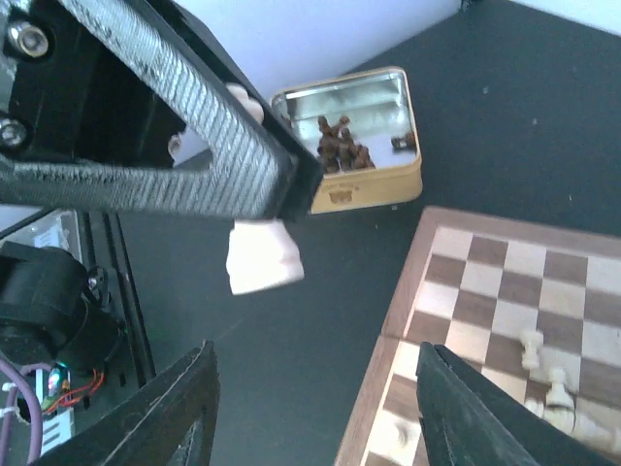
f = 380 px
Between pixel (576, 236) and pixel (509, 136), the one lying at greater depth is pixel (509, 136).
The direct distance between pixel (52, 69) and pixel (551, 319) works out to 34.2 centimetres.
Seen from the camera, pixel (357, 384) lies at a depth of 32.6 centimetres.
